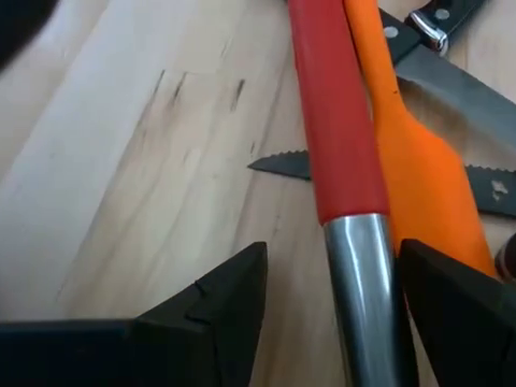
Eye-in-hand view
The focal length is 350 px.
[request] Starting from the centre of the picture, which direction leads away from the red-handled steel spoon @ (337, 140), right or left?
[reply] Left.
[request] To put the orange plastic utensil @ (413, 161) dead centre, is aiming the camera a bit more to the right the correct fix?
[reply] Yes.
[request] Would you need to add to the orange plastic utensil @ (413, 161)'s x-coordinate to reach the centre's x?
[reply] No.
